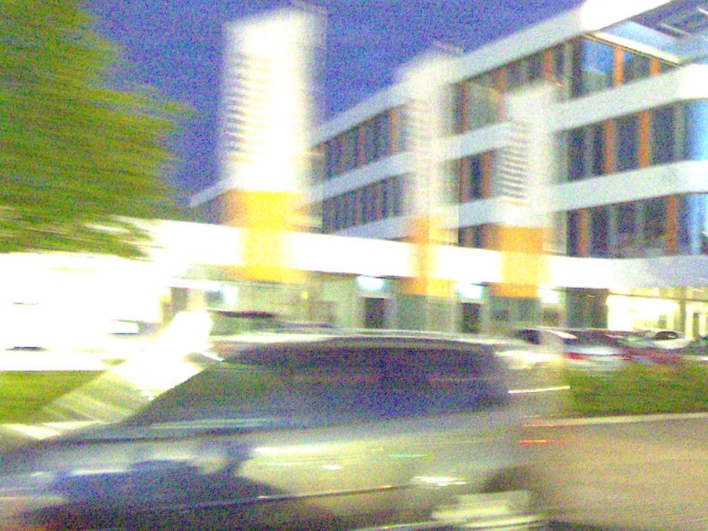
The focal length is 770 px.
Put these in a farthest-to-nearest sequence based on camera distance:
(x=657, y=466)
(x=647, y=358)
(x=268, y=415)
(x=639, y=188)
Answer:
(x=639, y=188) → (x=647, y=358) → (x=657, y=466) → (x=268, y=415)

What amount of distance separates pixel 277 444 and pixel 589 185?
30.2 m

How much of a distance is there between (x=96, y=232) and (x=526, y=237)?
298 inches

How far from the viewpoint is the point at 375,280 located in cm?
2891

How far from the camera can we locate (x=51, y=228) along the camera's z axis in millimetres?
12611

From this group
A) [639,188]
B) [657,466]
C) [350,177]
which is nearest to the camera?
[657,466]

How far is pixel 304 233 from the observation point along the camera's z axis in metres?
12.3

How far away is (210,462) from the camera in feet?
15.4

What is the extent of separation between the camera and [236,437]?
15.6 ft

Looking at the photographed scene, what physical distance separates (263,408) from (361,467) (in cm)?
154

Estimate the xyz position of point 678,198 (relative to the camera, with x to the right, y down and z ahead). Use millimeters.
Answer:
(12642, -2620, 28920)

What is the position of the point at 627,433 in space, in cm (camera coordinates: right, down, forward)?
(461, 273, 1242)

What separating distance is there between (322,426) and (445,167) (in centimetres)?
916

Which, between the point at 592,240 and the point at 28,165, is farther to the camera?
the point at 592,240

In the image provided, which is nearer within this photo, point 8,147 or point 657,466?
point 657,466

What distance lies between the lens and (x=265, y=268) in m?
12.5

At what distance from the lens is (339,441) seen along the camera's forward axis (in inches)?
195

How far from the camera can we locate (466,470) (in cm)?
522

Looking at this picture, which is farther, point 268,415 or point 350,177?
point 350,177

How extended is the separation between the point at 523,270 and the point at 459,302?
1530cm

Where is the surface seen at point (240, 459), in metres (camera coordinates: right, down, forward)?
(-0.66, 1.11, 4.73)

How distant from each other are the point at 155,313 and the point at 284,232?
46.2ft

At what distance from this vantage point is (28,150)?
1250 centimetres
